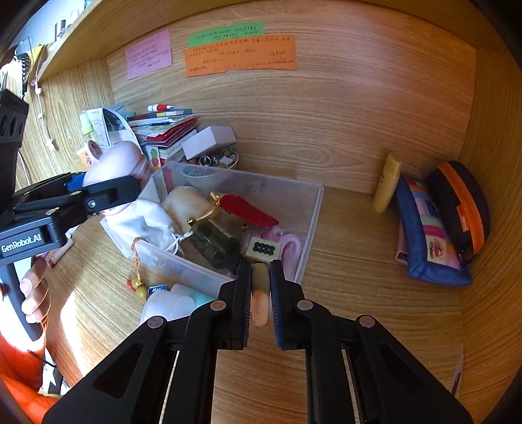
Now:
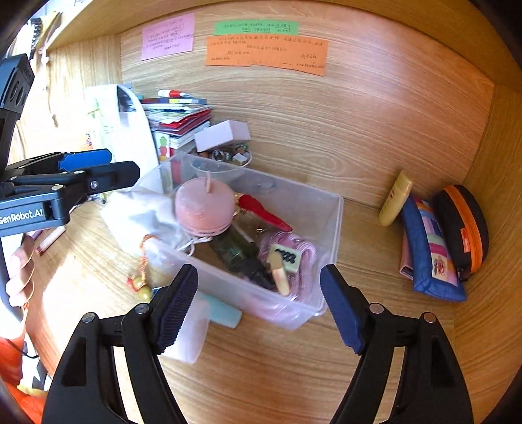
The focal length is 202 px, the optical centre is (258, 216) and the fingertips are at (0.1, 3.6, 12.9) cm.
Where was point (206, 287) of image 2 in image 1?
[193, 284]
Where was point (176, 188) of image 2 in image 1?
[168, 194]
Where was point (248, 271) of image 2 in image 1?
[230, 266]
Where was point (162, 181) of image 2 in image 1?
[158, 190]
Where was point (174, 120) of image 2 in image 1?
[160, 133]
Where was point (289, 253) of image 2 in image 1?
[268, 245]
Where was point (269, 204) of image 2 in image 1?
[257, 201]
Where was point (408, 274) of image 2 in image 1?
[404, 260]
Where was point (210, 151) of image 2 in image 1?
[198, 157]
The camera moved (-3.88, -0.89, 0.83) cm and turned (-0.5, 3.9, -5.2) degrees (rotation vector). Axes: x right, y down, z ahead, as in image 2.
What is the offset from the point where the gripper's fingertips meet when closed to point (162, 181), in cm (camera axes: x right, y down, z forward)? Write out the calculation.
Match in image 1: (158, 190)
Lens distortion: too large to triangulate
Estimated depth ≈ 27.8 cm
Right of the camera ≈ -14.4 cm
Down from the camera ≈ -5.4 cm
Offset = (right, down, depth) − fingertips = (-14.4, -5.4, 27.8) − (0.1, 3.6, 12.9) = (-14.5, -9.0, 14.9) cm
Between the fingers? no
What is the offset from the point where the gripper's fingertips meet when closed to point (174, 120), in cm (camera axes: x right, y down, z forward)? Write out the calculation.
Match in image 1: (160, 133)
Lens distortion: too large to triangulate
Estimated depth ≈ 25.4 cm
Right of the camera ≈ -12.3 cm
Down from the camera ≈ -14.1 cm
Offset = (right, down, depth) − fingertips = (-12.3, -14.1, 25.4) − (0.1, 3.6, 12.9) = (-12.4, -17.7, 12.5) cm
Between the fingers? no
